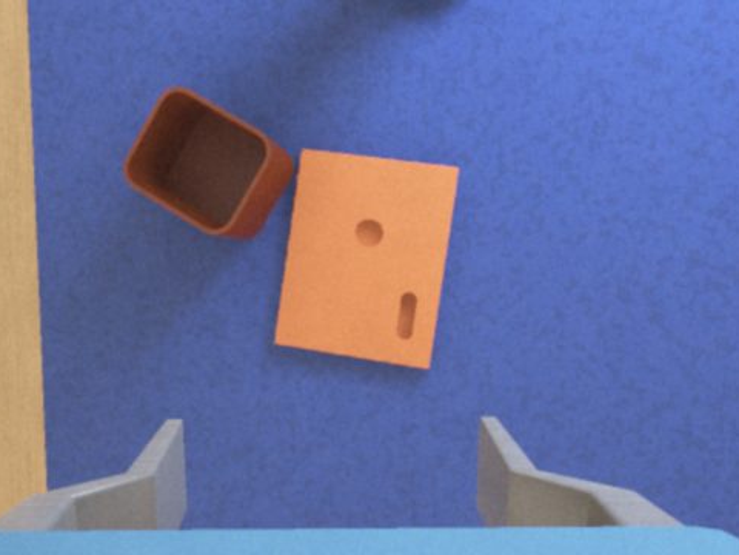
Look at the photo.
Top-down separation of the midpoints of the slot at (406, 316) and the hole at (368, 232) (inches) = 2.2
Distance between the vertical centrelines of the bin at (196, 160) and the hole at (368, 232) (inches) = 4.0
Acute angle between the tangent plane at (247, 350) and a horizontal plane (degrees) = 0
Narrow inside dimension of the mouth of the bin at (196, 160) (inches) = 2.3
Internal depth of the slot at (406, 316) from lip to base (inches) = 0.3
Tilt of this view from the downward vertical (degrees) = 5
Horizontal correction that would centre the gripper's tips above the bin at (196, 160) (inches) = 6.1
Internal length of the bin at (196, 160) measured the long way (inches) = 2.7
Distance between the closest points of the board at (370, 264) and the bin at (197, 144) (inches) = 0.2
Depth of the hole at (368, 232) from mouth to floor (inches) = 0.2
